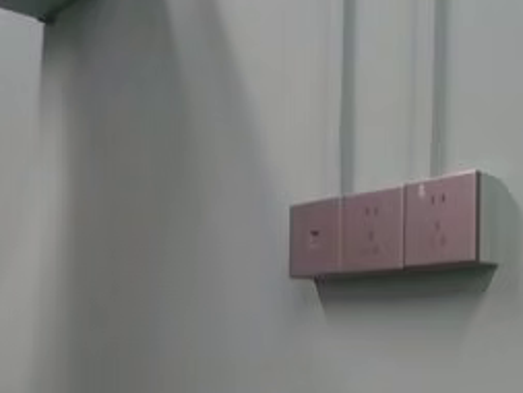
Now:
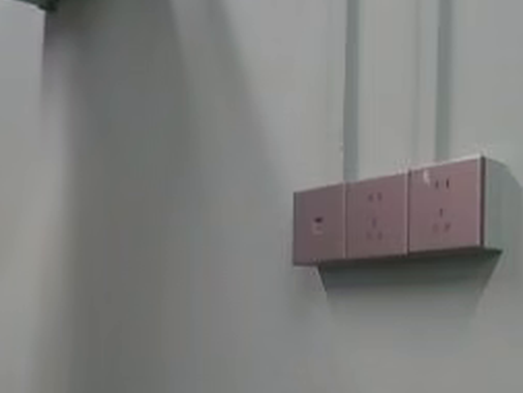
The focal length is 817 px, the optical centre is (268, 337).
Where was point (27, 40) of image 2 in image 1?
[26, 52]
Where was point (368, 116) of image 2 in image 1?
[365, 130]
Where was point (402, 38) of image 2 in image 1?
[398, 52]
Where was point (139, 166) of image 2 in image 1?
[137, 178]
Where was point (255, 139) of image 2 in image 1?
[252, 152]
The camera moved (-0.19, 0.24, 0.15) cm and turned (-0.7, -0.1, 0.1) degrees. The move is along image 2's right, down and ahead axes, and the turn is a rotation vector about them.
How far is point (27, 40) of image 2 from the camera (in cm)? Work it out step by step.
Match in image 1: (26, 52)
Lens distortion: small
With the camera's turn undone = (26, 52) rotated by (0.7, 0.1, -0.1) degrees = (26, 41)
Disparity in x = 26 - 27 = -1 px, too small to triangulate
Depth ≈ 164.0 cm
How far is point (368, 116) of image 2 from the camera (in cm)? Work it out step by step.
Match in image 1: (365, 130)
Lens distortion: small
With the camera's turn undone = (365, 130) rotated by (0.7, 0.1, -0.1) degrees = (366, 119)
Disparity in y = 119 - 116 = 3 px, too small to triangulate
Depth ≈ 91.4 cm
